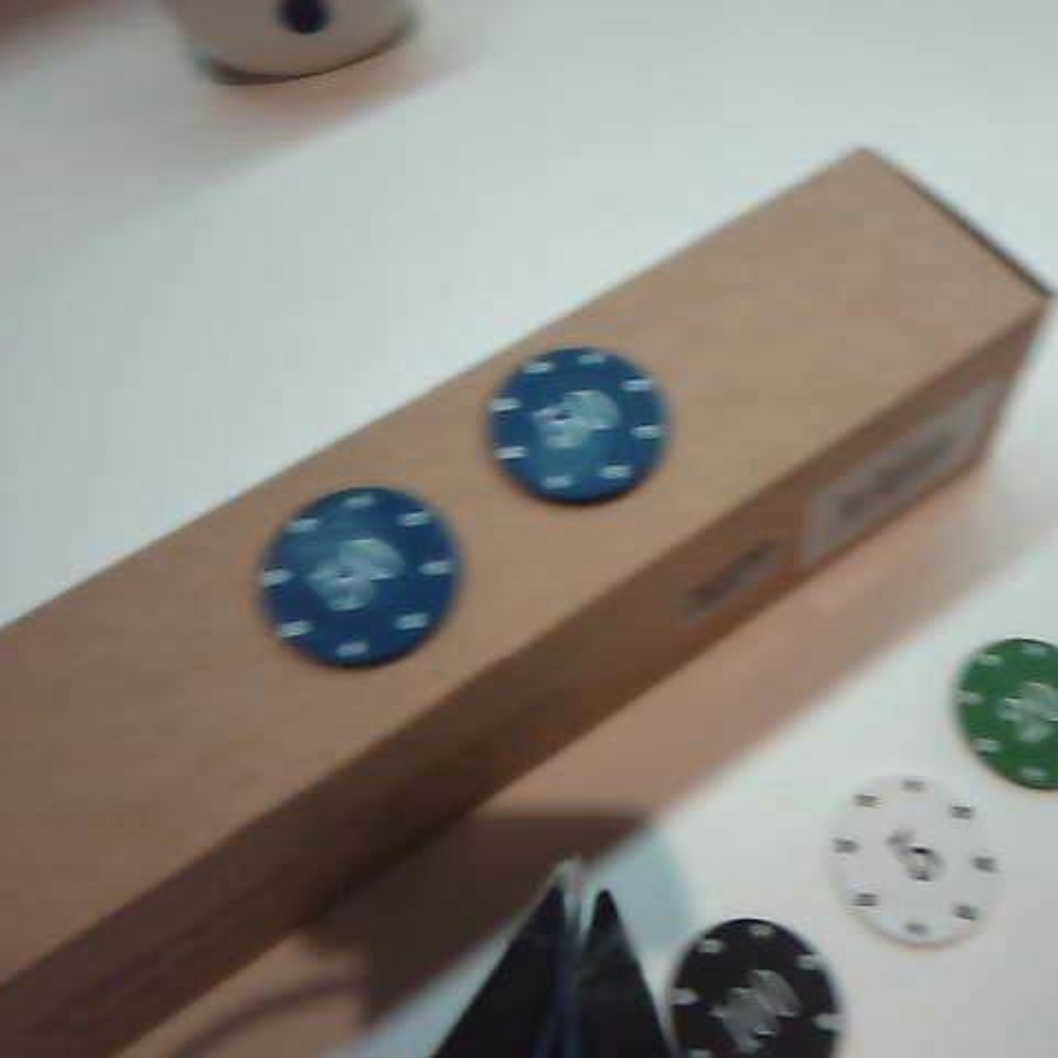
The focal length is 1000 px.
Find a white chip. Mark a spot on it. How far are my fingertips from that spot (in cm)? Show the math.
Where the fingertips would meet: pixel (573, 932), depth: about 9.5 cm
White chip: pixel (911, 856), depth: about 23.9 cm
Ahead = object depth - fingertip depth = 23.9 - 9.5 = 14.4 cm
Right of the fingertips: about 6.7 cm
Down from the fingertips: about 4.0 cm
Straight-line distance = sqrt(ahead^2 + right^2 + down^2) = sqrt(14.4^2 + 6.7^2 + 4.0^2) = 16.4 cm
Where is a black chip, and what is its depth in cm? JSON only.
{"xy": [759, 986], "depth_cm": 22.7}
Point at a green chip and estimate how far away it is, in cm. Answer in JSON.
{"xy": [1032, 708], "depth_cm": 25.5}
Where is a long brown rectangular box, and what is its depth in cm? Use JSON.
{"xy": [810, 289], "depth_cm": 23.3}
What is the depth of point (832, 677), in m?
0.26
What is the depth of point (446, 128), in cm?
35.0
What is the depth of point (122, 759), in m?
0.18
